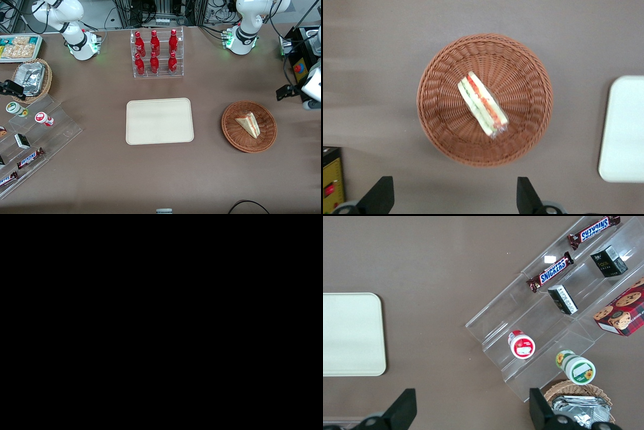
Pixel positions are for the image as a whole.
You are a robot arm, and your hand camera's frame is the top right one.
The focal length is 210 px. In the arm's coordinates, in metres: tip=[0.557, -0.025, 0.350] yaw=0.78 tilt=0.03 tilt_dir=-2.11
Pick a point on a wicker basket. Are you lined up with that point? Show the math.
Wicker basket: pixel (439, 69)
Going straight down, the gripper lands at: (471, 108)
Offset right in the image ≈ -0.066 m
Offset up in the image ≈ 0.094 m
Image right, in the arm's axes = (cos(yaw), sin(yaw)) = (cos(0.78), sin(0.78)) = (0.711, 0.703)
Image up, in the arm's axes = (-sin(yaw), cos(yaw)) = (-0.703, 0.711)
Move = offset right × image right + offset up × image up = -0.066 × (0.711, 0.703) + 0.094 × (-0.703, 0.711) = (-0.113, 0.020) m
Goal = tip + move = (0.557, -0.025) + (-0.113, 0.020) = (0.444, -0.005) m
Distance to move = √((-0.113)² + 0.020²) = 0.115 m
Lined up (within 0.02 m)? 0.115 ≥ 0.02, so no
